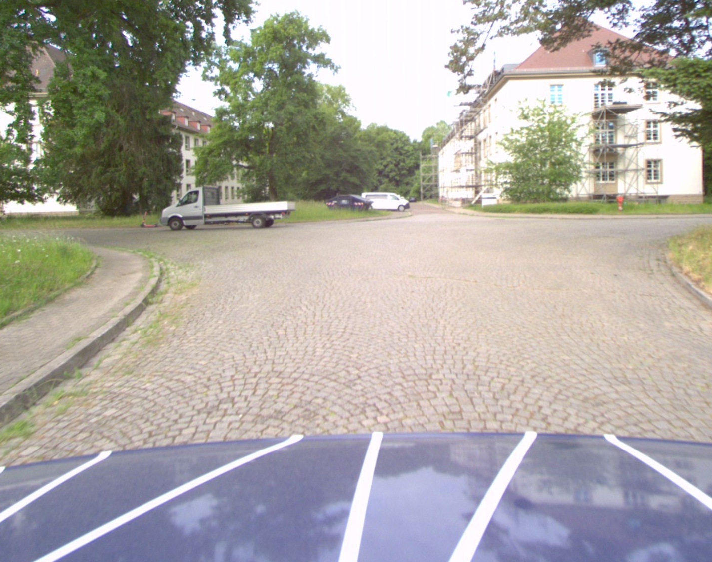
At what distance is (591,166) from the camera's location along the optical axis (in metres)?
38.1

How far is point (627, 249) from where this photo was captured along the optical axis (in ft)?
43.0

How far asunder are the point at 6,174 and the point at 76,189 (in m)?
4.62

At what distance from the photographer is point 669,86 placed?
663cm

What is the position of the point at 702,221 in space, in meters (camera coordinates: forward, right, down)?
(22.00, 17.60, -3.02)

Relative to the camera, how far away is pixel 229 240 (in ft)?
61.1

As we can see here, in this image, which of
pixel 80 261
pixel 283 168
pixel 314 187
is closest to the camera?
pixel 80 261

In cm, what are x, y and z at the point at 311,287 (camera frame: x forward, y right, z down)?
(834, -78, 9)

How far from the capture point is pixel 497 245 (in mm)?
14283

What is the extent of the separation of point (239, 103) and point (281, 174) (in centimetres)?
844

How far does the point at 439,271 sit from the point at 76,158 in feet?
39.0

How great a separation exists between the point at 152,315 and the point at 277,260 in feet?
16.6

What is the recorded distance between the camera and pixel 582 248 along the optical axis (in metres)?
13.4

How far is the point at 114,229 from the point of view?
28.8 meters

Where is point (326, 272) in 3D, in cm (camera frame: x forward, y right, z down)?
(1012, -63, -23)

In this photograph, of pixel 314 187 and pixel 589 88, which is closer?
pixel 589 88

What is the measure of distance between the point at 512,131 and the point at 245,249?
27256 millimetres

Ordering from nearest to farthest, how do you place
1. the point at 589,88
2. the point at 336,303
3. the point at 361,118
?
the point at 336,303, the point at 589,88, the point at 361,118

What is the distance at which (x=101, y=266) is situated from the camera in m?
12.2

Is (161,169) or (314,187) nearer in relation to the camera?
(161,169)

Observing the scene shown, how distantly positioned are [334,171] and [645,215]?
4172cm

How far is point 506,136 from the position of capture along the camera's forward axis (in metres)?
34.3

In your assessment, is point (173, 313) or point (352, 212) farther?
point (352, 212)
